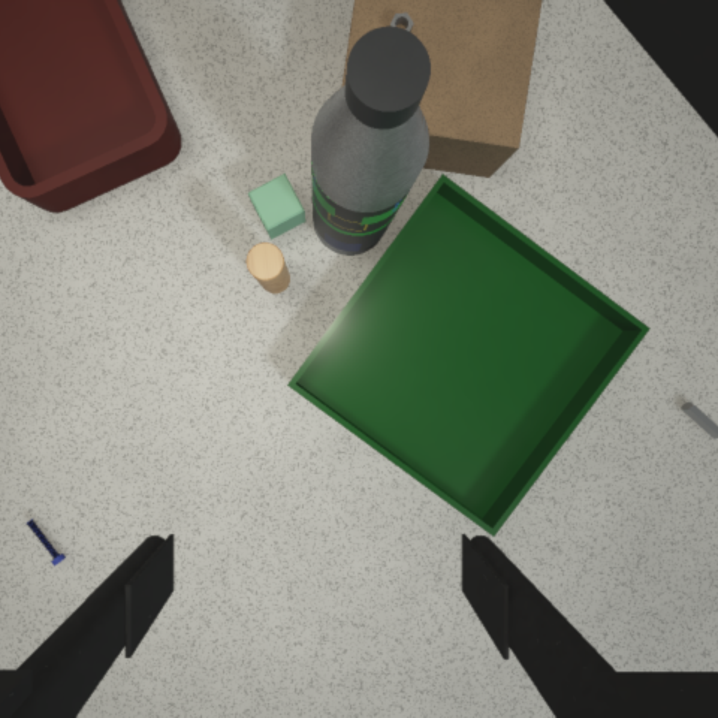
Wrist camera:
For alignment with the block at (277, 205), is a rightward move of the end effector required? No
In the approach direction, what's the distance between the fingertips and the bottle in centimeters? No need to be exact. About 6 centimetres
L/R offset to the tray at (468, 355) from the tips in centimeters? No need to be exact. Right: 11 centimetres
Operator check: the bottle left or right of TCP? Right
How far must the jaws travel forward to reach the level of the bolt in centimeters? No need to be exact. About 21 centimetres
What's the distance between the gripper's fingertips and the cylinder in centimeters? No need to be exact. About 19 centimetres
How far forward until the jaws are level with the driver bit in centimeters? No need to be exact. About 21 centimetres
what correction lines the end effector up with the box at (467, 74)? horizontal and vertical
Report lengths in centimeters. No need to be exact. Right: 9 centimetres, up: 24 centimetres
